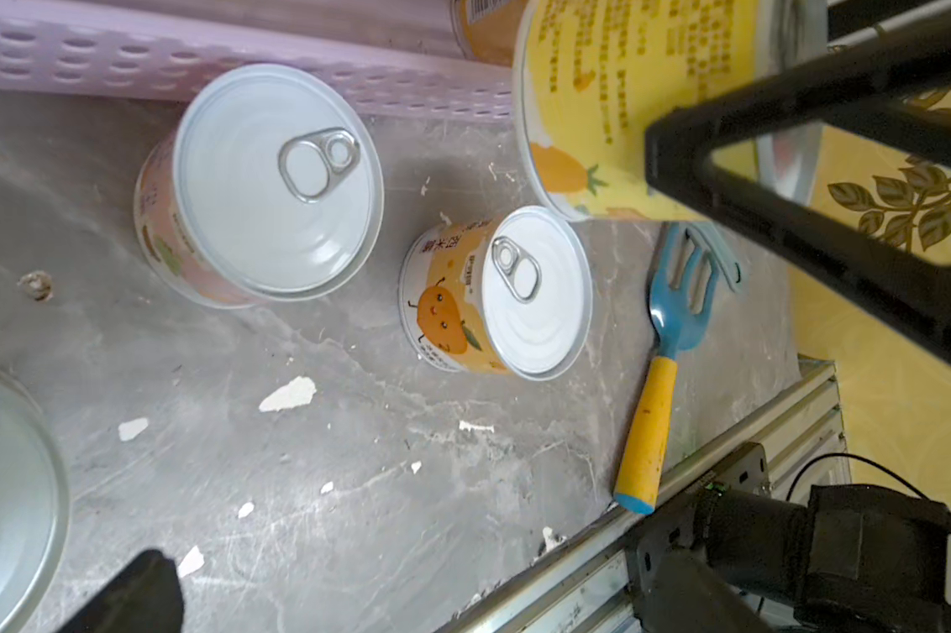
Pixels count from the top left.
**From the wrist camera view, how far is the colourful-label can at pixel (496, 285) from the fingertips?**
The gap is 163 mm.

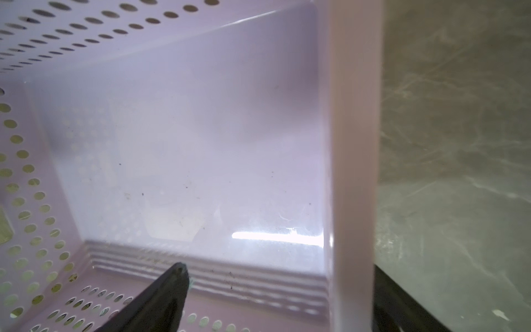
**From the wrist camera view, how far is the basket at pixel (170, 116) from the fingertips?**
The gap is 146 mm.

